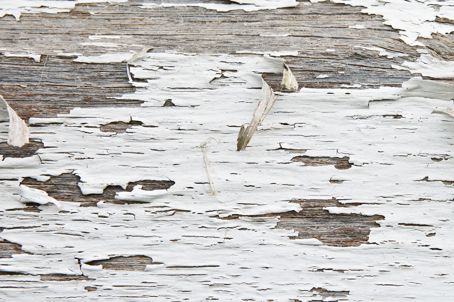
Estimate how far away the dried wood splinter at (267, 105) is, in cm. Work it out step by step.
Edge pixels: (295, 78), (236, 144)
True span ≈ 3.0 cm
Span in pixels = √((295 − 236)² + (144 − 78)²) = 89 px
Focal length ≈ 2910 px
Depth = focal length × true span ÷ span in pixels = 2910 × 3.0 ÷ 89 = 98.1 cm
